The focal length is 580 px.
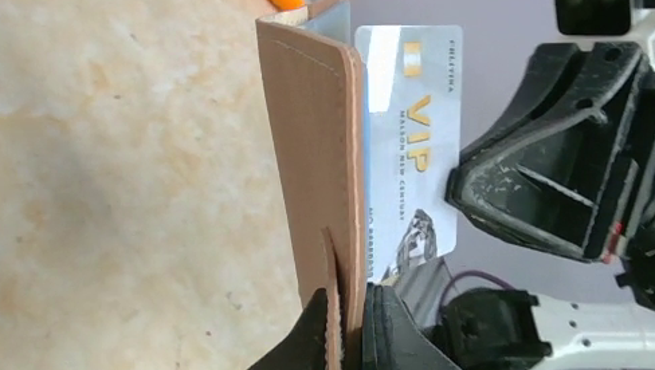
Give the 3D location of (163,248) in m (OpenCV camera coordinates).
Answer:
(-0.103, 0.041, 0.370)

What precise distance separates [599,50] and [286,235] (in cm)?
30.6

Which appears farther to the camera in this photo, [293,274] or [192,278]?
[293,274]

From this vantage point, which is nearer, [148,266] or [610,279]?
[148,266]

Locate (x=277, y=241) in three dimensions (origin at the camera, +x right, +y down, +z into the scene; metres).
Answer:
(-0.041, 0.048, 0.486)

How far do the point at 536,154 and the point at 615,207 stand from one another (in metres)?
0.046

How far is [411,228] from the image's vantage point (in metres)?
0.209

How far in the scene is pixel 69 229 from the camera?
31.6 centimetres

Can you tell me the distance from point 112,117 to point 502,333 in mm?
345

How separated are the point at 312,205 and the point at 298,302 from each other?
0.359 metres

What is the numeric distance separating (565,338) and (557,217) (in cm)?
27.5

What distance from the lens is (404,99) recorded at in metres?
0.196

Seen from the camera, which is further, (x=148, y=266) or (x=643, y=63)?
(x=148, y=266)

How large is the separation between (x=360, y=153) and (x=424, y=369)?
0.039m

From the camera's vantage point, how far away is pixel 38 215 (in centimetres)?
30.4

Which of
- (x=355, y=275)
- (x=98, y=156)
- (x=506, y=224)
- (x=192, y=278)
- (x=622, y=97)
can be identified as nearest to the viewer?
(x=355, y=275)

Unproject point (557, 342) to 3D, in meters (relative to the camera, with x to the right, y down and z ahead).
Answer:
(0.198, 0.135, 0.479)

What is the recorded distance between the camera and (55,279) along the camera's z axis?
0.975 ft

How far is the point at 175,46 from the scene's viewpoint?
46.4 centimetres

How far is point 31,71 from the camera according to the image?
33.4 cm

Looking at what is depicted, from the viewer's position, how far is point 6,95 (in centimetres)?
31.5

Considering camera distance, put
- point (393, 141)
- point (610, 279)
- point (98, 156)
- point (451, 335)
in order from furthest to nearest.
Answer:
point (610, 279) → point (451, 335) → point (98, 156) → point (393, 141)

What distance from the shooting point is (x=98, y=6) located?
1.328 ft
